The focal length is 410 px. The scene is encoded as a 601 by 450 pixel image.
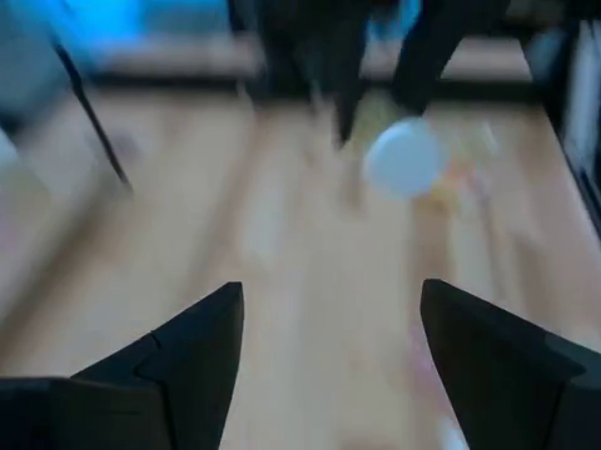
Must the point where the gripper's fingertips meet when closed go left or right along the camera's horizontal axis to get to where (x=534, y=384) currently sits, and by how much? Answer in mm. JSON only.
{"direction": "right", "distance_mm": 28}

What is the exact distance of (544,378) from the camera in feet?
0.200

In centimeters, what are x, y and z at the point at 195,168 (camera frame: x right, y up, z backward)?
(-12.9, 7.0, -49.7)

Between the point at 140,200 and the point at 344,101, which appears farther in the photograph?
the point at 140,200

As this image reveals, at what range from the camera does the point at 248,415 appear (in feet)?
0.991

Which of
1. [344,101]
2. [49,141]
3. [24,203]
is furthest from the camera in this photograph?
[49,141]

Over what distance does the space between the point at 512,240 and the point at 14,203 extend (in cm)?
49.9

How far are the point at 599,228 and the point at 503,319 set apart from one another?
0.413 m

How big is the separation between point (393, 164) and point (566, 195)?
385mm

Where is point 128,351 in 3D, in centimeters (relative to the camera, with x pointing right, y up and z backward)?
(-2.9, -2.1, -6.6)

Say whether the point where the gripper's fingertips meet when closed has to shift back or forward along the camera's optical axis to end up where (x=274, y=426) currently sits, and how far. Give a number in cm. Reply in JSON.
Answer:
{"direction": "forward", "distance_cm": 18.6}

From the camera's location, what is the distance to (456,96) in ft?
1.852

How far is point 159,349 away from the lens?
0.067m

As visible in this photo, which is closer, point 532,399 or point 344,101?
point 532,399

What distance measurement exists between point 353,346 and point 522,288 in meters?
0.164

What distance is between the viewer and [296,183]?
47.1cm

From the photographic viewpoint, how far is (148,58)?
697 mm

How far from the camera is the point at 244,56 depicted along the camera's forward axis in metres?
0.675

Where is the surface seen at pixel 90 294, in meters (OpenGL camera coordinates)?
(-0.200, -0.066, -0.380)

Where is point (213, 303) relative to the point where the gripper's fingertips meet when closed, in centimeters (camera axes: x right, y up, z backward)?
(-2.8, 0.3, 2.0)

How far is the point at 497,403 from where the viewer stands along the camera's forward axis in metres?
0.073

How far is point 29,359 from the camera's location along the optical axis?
0.339 m

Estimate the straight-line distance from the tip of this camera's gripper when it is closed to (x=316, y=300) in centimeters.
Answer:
26.0

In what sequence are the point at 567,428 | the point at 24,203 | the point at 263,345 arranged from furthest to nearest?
1. the point at 24,203
2. the point at 263,345
3. the point at 567,428

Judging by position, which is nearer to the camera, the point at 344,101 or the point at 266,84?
the point at 344,101

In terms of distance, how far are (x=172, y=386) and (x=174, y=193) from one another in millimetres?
433

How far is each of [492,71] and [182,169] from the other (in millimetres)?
452
